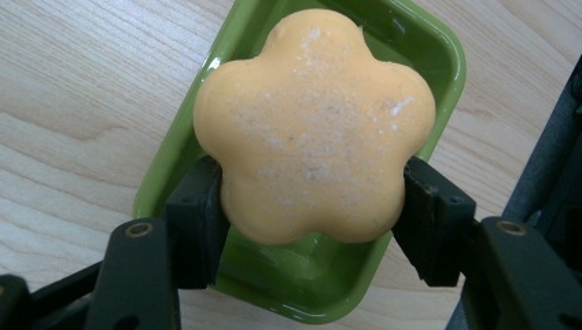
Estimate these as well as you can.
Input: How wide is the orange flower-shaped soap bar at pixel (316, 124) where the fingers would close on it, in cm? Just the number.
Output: 6.0
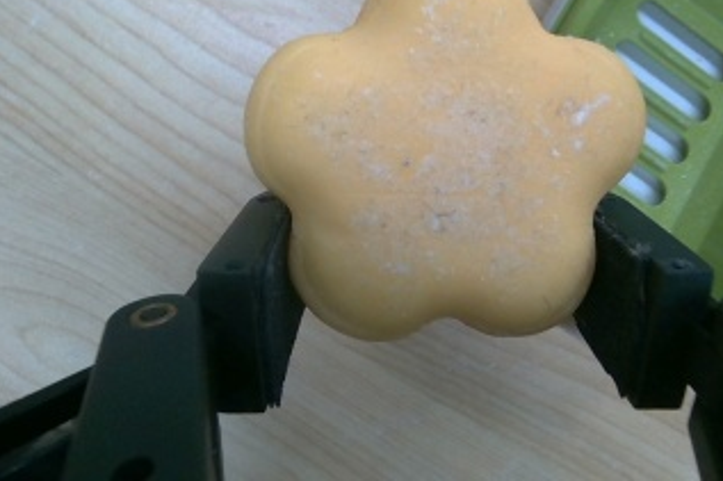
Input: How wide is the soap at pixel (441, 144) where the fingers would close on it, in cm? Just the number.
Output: 5.9
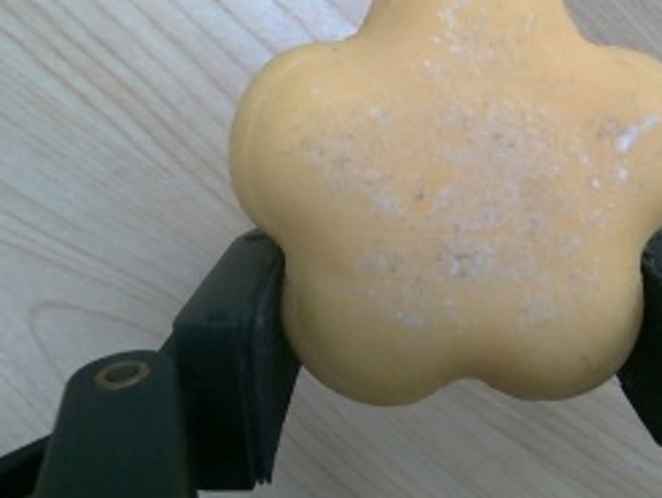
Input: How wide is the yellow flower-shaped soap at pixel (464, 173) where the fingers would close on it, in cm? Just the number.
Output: 5.8
